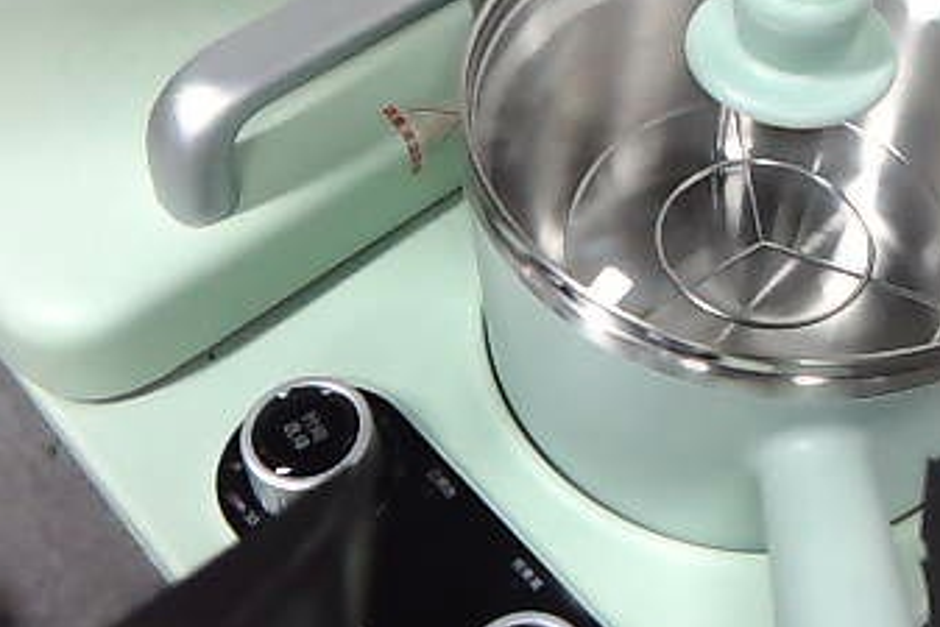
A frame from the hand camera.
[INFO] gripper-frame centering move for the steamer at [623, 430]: 0.5 centimeters to the left, 8.3 centimeters down
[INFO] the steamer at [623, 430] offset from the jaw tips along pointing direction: 15.0 centimeters
